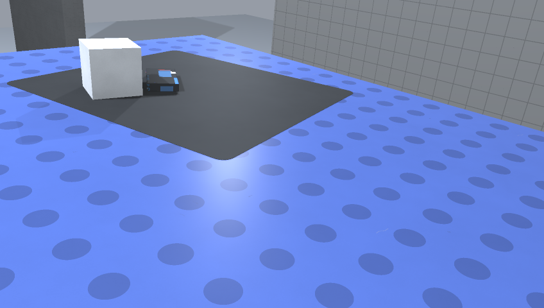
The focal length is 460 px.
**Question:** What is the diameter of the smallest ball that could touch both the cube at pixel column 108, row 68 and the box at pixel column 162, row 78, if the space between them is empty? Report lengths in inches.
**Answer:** 0.4

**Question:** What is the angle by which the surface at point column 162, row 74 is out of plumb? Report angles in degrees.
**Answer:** 90

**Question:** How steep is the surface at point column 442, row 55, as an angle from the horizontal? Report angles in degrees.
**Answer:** 90

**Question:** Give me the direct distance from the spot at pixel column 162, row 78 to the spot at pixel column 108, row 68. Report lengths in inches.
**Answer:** 3.4

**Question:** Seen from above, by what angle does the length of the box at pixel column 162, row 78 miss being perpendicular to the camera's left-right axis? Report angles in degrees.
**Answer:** 17

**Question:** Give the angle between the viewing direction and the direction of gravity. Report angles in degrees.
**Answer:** 66

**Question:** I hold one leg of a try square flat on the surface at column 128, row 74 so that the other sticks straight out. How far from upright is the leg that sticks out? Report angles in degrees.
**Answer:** 90

